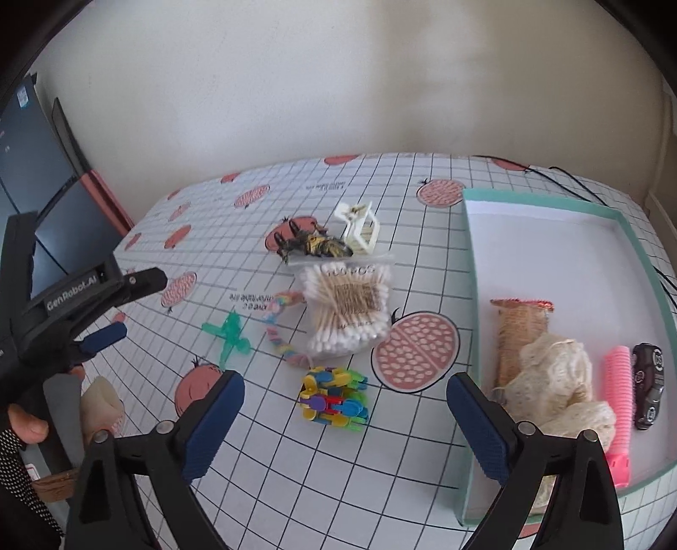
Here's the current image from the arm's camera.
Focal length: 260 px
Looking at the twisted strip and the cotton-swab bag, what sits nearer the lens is the cotton-swab bag.
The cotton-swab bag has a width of 2 inches.
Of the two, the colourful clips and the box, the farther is the box.
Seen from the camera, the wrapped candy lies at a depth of 10 inches.
